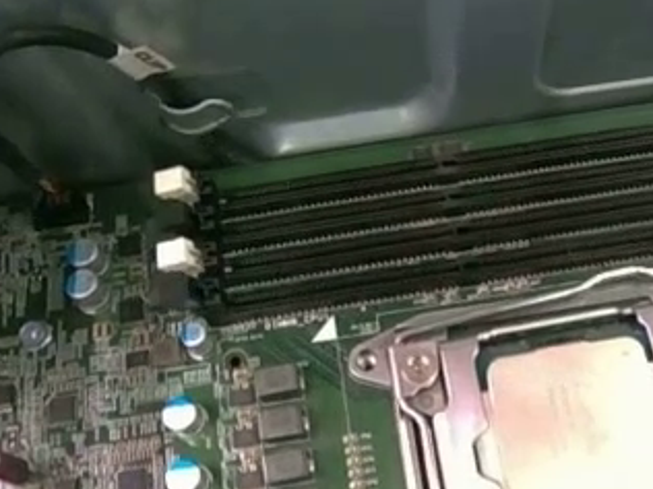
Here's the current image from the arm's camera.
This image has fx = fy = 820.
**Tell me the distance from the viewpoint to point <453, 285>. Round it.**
About 21 cm from the camera.

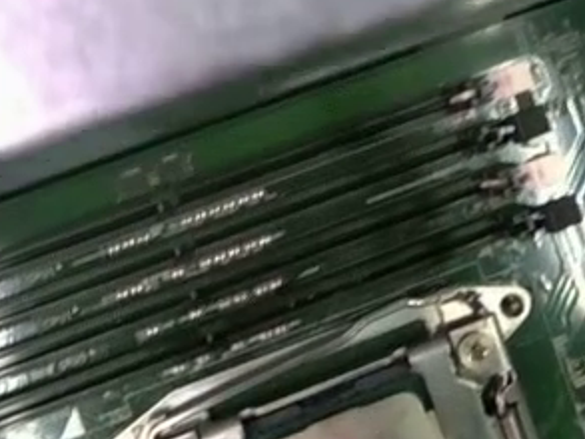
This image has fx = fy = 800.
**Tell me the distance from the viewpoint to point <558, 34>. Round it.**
About 18 cm from the camera.

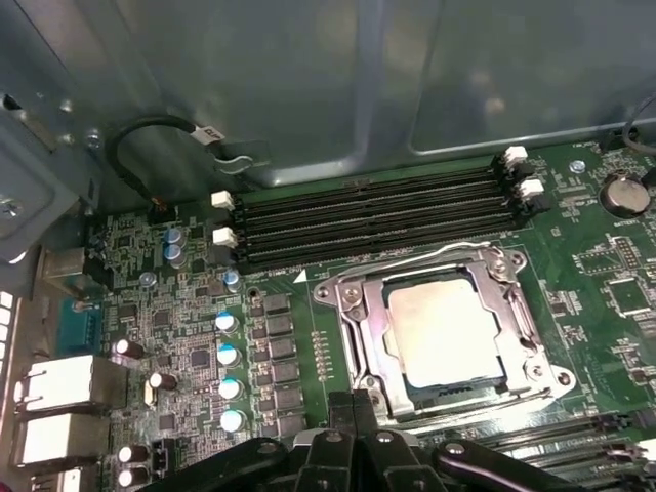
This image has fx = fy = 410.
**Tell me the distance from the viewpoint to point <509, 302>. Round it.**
About 18 cm from the camera.

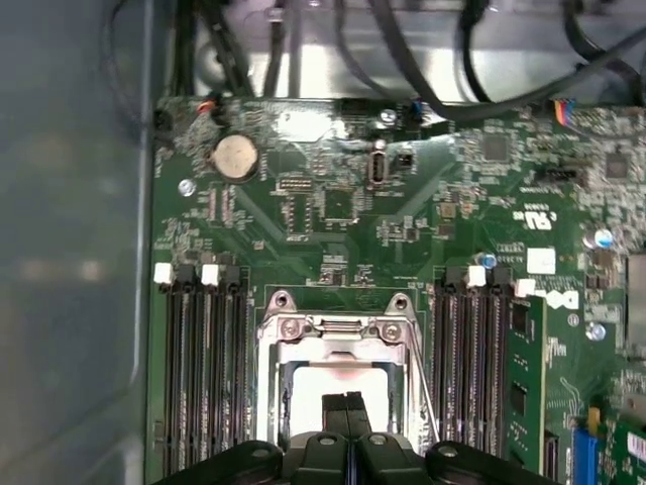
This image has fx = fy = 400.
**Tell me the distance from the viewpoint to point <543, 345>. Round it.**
About 16 cm from the camera.

